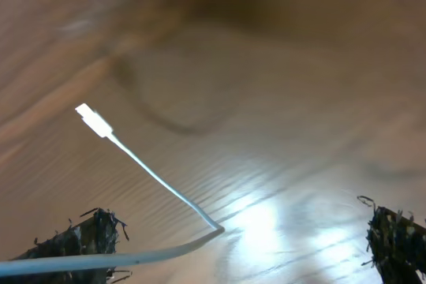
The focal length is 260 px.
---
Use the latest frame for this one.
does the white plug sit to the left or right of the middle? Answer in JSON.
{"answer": "left"}
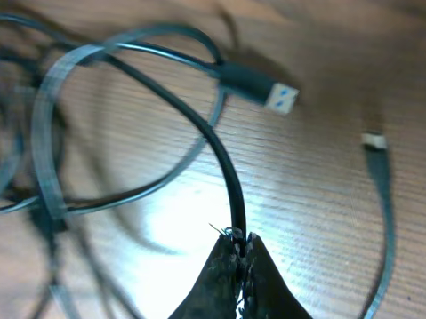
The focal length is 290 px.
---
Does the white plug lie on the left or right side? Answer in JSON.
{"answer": "right"}
